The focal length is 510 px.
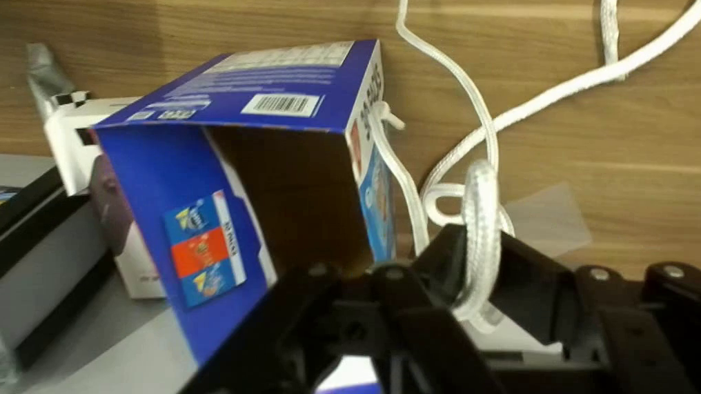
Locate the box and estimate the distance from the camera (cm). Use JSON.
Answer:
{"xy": [285, 78], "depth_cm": 38.1}

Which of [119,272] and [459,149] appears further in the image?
[119,272]

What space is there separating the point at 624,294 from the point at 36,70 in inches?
22.88

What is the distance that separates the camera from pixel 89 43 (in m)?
0.532

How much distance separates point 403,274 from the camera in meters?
0.125

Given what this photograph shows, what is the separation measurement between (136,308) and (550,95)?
1.717 feet

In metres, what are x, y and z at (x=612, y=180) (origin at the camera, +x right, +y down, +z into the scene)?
(0.292, -0.018, 0.549)

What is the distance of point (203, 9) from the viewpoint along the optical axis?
1.652ft

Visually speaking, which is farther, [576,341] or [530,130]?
[530,130]

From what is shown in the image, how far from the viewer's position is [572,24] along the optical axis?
47.5 cm

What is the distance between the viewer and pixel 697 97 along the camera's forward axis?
1.624ft

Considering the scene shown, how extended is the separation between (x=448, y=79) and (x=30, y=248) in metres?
0.432

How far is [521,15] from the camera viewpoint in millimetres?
476

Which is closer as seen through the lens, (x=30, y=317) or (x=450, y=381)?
(x=450, y=381)

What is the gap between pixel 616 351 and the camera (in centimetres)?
8.8

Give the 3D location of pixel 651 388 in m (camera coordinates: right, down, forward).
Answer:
(0.047, 0.030, 0.078)

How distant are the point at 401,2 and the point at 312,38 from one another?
0.314 ft

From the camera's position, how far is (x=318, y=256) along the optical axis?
0.628 meters
